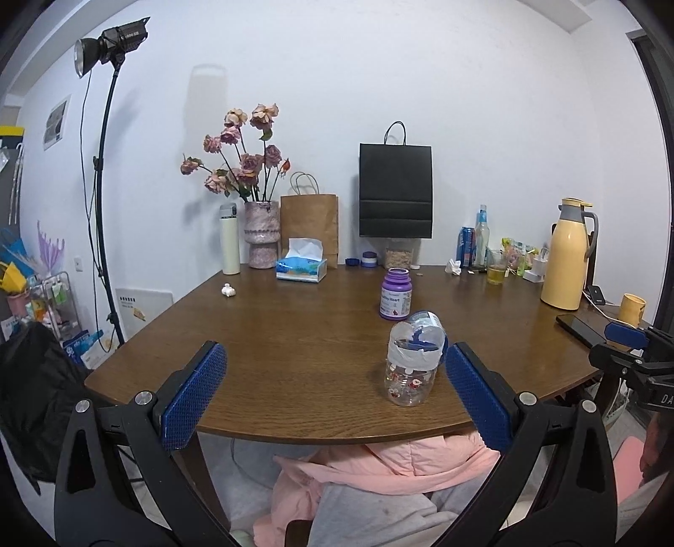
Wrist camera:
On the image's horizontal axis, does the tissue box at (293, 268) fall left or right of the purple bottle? left
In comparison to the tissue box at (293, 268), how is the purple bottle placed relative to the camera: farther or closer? closer
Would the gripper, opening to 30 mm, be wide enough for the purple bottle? No.
